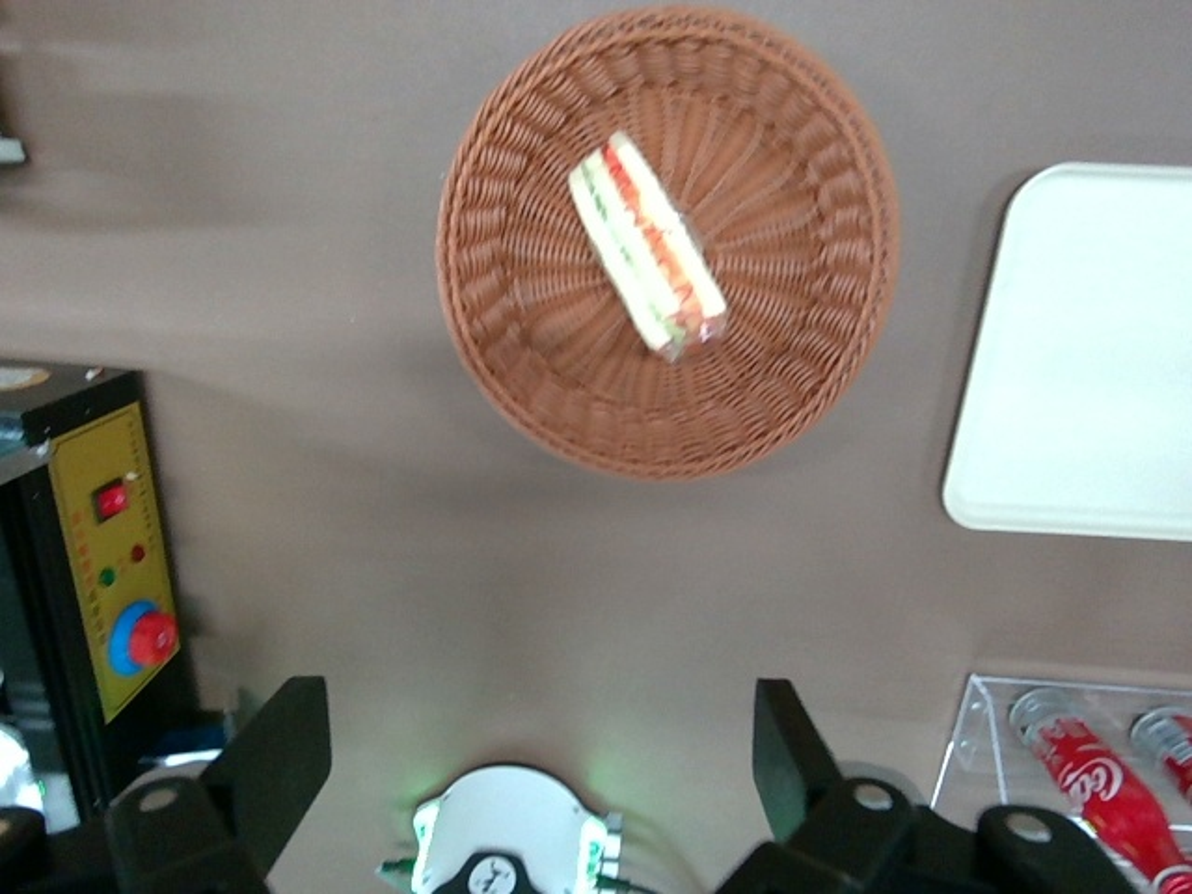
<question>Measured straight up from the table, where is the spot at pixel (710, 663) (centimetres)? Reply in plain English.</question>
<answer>The spot at pixel (710, 663) is 0.0 centimeters above the table.</answer>
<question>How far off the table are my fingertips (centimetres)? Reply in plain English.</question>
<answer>The tool tip's height over the table is 39.7 centimeters.</answer>
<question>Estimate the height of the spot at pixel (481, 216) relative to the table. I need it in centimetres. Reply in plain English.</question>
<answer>Relative to the table, the height of the spot at pixel (481, 216) is 3.5 centimeters.</answer>
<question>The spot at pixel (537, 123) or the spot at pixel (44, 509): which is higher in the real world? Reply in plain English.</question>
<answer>The one that's higher is the spot at pixel (44, 509).</answer>
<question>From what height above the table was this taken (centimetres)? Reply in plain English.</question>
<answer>The lens's height over the table is 53.0 centimeters.</answer>
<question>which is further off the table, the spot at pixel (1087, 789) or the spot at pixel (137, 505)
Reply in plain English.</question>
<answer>Of the spot at pixel (1087, 789) and the spot at pixel (137, 505), the spot at pixel (1087, 789) is higher.</answer>
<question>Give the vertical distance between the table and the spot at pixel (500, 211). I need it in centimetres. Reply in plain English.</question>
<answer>Measured up from the table, the spot at pixel (500, 211) is at 1.8 centimeters.</answer>
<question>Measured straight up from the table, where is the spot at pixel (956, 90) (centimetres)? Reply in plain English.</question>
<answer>The spot at pixel (956, 90) is 0.0 centimeters above the table.</answer>
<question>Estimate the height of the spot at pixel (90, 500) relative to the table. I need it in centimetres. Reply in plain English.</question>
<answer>Relative to the table, the height of the spot at pixel (90, 500) is 8.5 centimeters.</answer>
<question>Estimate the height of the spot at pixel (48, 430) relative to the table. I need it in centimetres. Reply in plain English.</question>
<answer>Relative to the table, the height of the spot at pixel (48, 430) is 10.6 centimeters.</answer>
